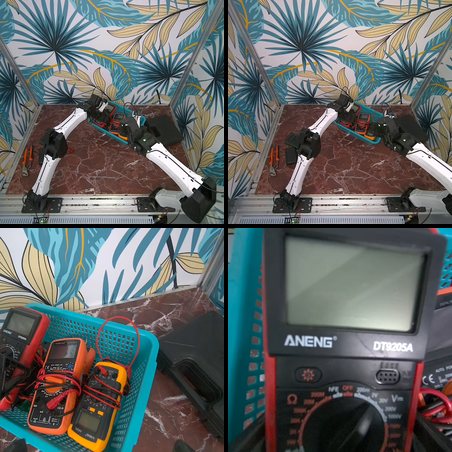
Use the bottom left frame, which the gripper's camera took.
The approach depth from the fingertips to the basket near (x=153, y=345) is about 22.0 cm.
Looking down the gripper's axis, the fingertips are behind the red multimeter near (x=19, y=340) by 21.9 cm.
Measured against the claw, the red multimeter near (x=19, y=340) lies left.
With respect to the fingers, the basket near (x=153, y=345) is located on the right.
